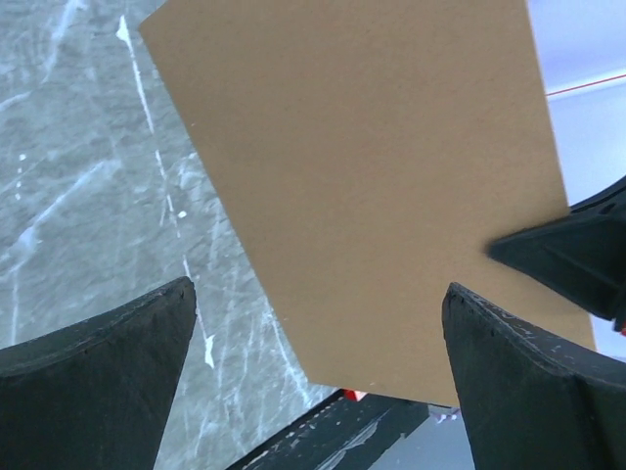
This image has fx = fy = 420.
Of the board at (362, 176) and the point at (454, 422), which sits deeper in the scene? point at (454, 422)
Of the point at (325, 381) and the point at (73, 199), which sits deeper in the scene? point at (325, 381)
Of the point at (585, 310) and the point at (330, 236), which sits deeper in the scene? point at (330, 236)
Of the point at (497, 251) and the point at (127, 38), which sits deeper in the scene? point at (127, 38)
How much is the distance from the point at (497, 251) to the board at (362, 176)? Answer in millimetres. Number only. 109
